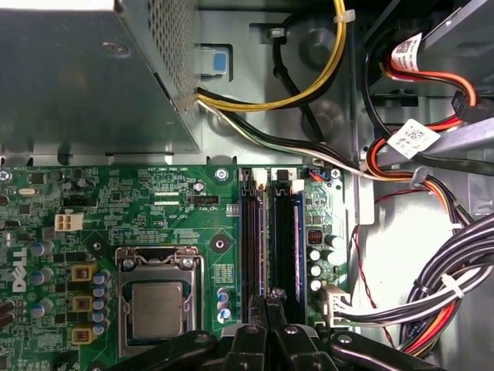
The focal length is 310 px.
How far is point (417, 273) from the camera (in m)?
0.21
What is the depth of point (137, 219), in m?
0.19
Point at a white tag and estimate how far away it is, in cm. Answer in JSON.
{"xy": [414, 138], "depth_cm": 12.4}
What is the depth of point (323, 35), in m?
0.21
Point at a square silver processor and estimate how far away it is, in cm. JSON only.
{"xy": [157, 301], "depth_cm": 18.2}
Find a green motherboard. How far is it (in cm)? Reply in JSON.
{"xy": [120, 260], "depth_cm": 18.5}
